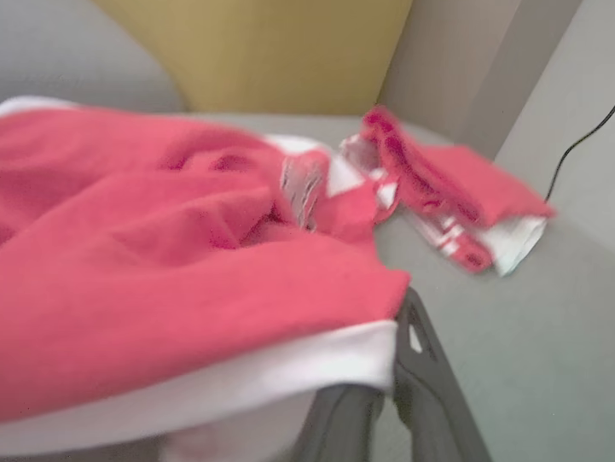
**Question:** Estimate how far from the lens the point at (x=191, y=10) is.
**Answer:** I'd say 0.596 m.

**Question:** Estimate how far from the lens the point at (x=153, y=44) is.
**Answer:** I'd say 0.672 m.

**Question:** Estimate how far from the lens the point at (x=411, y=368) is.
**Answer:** I'd say 0.073 m.

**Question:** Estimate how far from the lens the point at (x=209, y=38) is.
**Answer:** I'd say 0.589 m.

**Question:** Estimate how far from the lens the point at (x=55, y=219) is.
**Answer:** I'd say 0.165 m.

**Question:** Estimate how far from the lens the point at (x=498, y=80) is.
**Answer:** I'd say 0.676 m.

